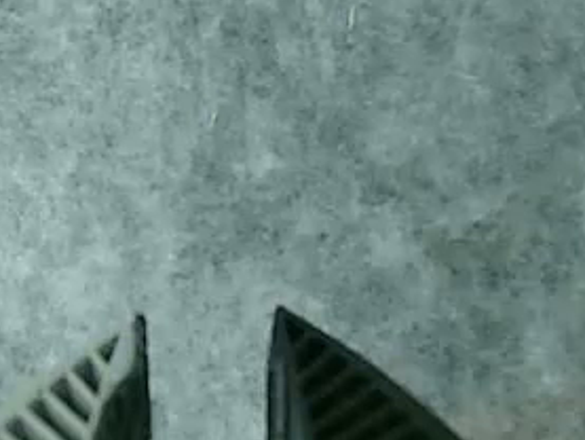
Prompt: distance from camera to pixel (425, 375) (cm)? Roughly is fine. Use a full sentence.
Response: The distance from the camera to pixel (425, 375) comes out to 14 centimetres.

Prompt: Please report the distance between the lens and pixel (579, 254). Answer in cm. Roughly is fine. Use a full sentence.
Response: Looking through the camera, pixel (579, 254) is about 14 centimetres away.

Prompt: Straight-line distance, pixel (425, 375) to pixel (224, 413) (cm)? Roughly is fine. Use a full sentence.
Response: Pixel (425, 375) and pixel (224, 413) sit about 3 centimetres from each other.

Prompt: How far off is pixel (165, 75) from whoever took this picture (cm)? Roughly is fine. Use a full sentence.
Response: Pixel (165, 75) sits 13 centimetres from the camera.

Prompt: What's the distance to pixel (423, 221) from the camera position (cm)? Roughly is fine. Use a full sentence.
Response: Looking through the camera, pixel (423, 221) is about 14 centimetres away.

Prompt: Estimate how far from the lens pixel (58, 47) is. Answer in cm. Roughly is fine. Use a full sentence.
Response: Pixel (58, 47) lies at roughly 13 centimetres from the camera.

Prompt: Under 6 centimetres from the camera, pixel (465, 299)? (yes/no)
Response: No.

